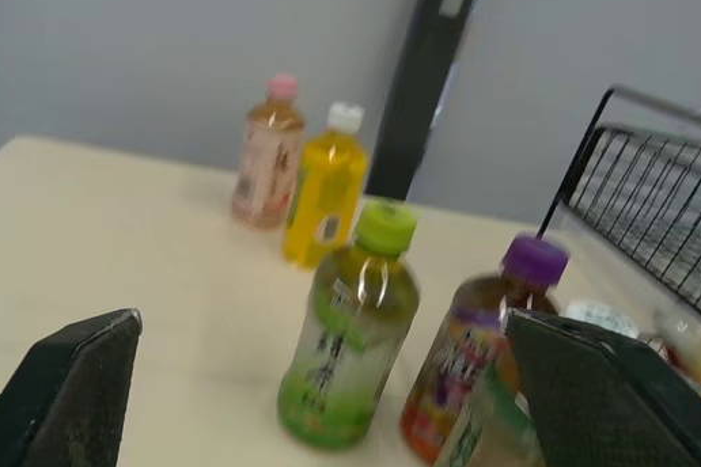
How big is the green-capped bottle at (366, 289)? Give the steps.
Real span ≈ 15.3 cm
Edges: (305, 440), (401, 205)
Apparent span = sqrt((401 - 305)^2 + (440 - 205)^2) = 254 px
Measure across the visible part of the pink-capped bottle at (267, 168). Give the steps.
Real span ≈ 15.4 cm
Edges: (257, 228), (285, 75)
Apparent span = sqrt((285 - 257)^2 + (228 - 75)^2) = 156 px
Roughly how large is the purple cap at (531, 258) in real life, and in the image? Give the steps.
Real span ≈ 2.8 cm
Edges: (509, 250), (562, 270)
Apparent span = sqrt((562 - 509)^2 + (270 - 250)^2) = 57 px
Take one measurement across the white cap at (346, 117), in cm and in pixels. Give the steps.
Real span ≈ 2.9 cm
Edges: (329, 113), (361, 121)
Apparent span = sqrt((361 - 329)^2 + (121 - 113)^2) = 33 px
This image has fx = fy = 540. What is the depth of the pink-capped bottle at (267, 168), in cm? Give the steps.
Distance = focal length * real span / apparent span = 540 * 15.4 / 156 = 53.3 cm
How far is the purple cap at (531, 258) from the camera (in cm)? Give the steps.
Distance = focal length * real span / apparent span = 540 * 2.8 / 57 = 26.5 cm
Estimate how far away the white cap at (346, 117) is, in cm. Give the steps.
Distance = focal length * real span / apparent span = 540 * 2.9 / 33 = 47.5 cm
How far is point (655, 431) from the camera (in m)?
0.064
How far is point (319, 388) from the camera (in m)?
0.310
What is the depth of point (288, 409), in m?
0.333
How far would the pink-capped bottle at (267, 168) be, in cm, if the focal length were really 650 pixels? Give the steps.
Distance = focal length * real span / apparent span = 650 * 15.4 / 156 = 64.2 cm
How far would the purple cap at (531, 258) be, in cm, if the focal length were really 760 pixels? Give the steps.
Distance = focal length * real span / apparent span = 760 * 2.8 / 57 = 37.3 cm
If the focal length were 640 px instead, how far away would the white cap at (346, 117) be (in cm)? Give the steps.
Distance = focal length * real span / apparent span = 640 * 2.9 / 33 = 56.2 cm
